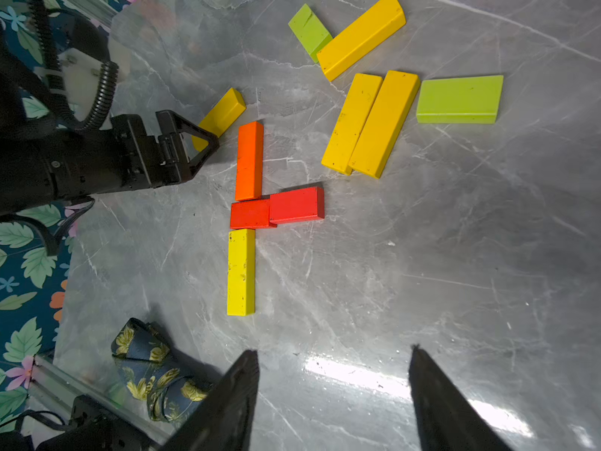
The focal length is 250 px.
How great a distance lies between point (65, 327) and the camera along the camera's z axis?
0.543 m

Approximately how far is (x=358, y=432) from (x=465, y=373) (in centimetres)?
10.4

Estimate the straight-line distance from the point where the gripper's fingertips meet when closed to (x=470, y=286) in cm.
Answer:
14.9

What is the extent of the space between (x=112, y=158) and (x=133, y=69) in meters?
0.376

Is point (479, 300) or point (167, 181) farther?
point (167, 181)

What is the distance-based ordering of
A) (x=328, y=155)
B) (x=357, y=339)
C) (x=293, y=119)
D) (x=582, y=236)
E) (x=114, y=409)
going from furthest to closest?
(x=114, y=409), (x=293, y=119), (x=328, y=155), (x=357, y=339), (x=582, y=236)

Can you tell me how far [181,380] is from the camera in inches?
12.20

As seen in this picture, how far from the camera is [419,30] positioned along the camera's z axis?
226 mm

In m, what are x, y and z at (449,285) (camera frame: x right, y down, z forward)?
(0.118, 0.044, 0.190)

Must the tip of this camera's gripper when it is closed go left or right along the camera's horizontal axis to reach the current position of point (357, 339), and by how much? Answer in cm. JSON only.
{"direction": "right", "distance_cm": 4.2}

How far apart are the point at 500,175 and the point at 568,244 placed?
61 millimetres

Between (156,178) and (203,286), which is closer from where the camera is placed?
(156,178)

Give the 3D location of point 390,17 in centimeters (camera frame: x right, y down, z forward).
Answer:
(8.5, -18.4, 22.8)

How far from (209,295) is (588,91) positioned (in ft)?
1.315

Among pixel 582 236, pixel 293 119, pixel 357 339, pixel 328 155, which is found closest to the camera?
pixel 582 236

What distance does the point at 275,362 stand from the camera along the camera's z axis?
0.271 metres

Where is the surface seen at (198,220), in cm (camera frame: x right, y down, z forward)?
(-13.8, -0.8, 36.5)

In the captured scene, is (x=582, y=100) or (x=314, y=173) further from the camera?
(x=314, y=173)

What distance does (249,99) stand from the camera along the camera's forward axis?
13.30 inches

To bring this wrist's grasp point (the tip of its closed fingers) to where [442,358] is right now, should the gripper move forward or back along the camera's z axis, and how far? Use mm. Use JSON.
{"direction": "forward", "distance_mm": 93}

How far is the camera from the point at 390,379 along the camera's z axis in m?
0.207

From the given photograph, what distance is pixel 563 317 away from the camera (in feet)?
0.500

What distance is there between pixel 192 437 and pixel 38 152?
25.4 cm

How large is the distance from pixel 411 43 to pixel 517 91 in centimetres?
10.2

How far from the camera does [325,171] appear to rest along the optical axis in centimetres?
26.4

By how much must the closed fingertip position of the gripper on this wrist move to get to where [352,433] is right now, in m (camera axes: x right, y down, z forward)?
(0.036, 0.120, 0.125)

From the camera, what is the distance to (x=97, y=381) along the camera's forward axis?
460mm
